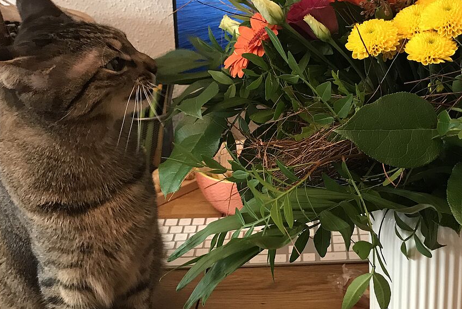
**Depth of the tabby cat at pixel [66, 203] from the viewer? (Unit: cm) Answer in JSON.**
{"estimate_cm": 75.6}

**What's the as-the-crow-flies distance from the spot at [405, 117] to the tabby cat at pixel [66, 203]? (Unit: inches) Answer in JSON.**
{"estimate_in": 14.5}

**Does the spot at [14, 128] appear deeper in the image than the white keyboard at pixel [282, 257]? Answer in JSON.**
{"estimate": false}

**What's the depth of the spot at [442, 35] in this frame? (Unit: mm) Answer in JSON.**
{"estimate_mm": 590}

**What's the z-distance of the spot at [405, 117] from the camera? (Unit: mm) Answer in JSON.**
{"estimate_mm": 588}

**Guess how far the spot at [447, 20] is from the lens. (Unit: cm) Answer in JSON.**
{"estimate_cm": 58.9}

